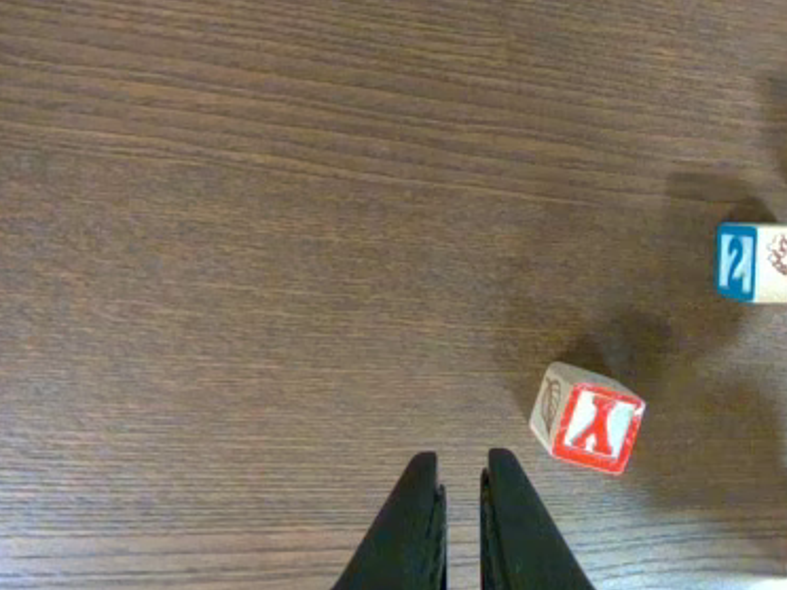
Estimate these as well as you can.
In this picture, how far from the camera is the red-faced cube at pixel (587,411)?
255 millimetres
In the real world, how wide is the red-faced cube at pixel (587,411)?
40 millimetres
